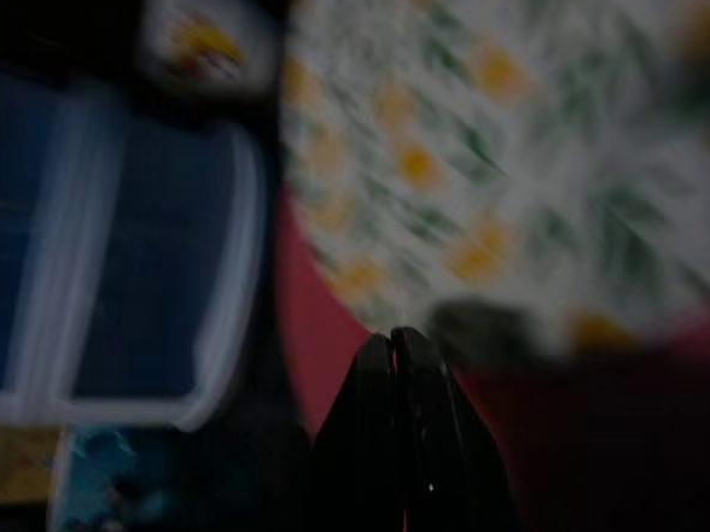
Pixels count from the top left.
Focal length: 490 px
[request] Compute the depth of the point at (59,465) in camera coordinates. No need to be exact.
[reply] I'd say 42 cm.
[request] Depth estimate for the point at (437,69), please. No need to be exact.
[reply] It's roughly 14 cm from the lens.
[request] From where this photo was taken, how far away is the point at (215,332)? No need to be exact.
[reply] About 34 cm from the camera.
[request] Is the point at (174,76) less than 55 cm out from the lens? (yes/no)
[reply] yes
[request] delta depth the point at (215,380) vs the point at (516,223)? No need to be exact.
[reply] 23 cm farther.
